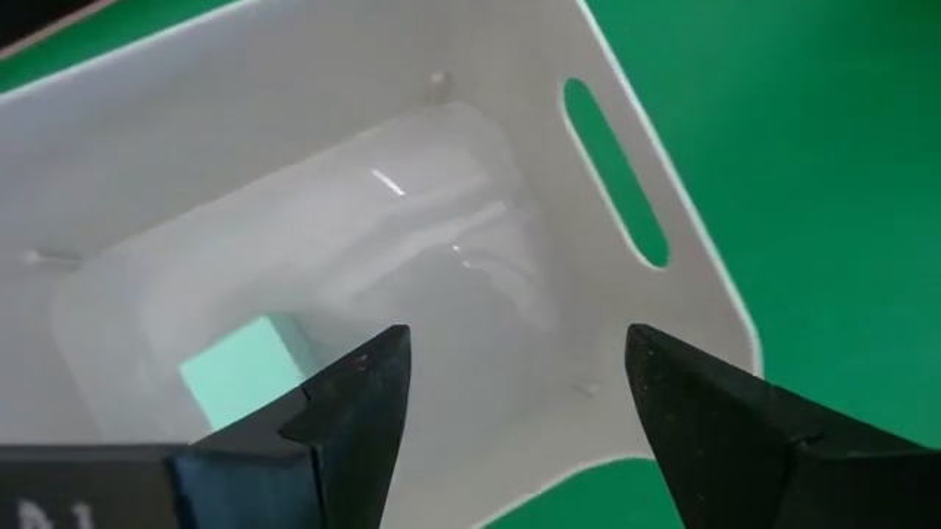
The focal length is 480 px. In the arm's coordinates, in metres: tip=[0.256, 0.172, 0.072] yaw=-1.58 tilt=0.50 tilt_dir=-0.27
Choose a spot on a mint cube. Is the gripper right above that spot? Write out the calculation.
Mint cube: pixel (252, 366)
Spot straight below the gripper: (474, 344)
Gap right in the picture ≈ -0.072 m
Gap up in the picture ≈ -0.006 m
Picture right, in the arm's axes = (cos(yaw), sin(yaw)) = (cos(-1.58), sin(-1.58)) = (-0.009, -1.000)
Picture up, in the arm's axes = (-sin(yaw), cos(yaw)) = (1.000, -0.009)
Move = gap right * picture right + gap up * picture up = -0.072 * (-0.009, -1.000) + (-0.006) * (1.000, -0.009) = (-0.005, 0.072) m
Target = tip + move = (0.256, 0.172) + (-0.005, 0.072) = (0.251, 0.244) m
Length of the move = sqrt((-0.005)^2 + 0.072^2) = 0.072 m
Lined up (within 0.02 m)? 0.072 >= 0.02, so no
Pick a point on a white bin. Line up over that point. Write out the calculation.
White bin: pixel (618, 88)
Spot straight below the gripper: (474, 344)
Gap right in the picture ≈ 0.023 m
Gap up in the picture ≈ 0.062 m
Picture right, in the arm's axes = (cos(yaw), sin(yaw)) = (cos(-1.58), sin(-1.58)) = (-0.009, -1.000)
Picture up, in the arm's axes = (-sin(yaw), cos(yaw)) = (1.000, -0.009)
Move = gap right * picture right + gap up * picture up = 0.023 * (-0.009, -1.000) + 0.062 * (1.000, -0.009) = (0.062, -0.024) m
Target = tip + move = (0.256, 0.172) + (0.062, -0.024) = (0.318, 0.148) m
Length of the move = sqrt(0.062^2 + (-0.024)^2) = 0.066 m
Lined up before the move (within 0.02 m)? 0.066 >= 0.02, so no
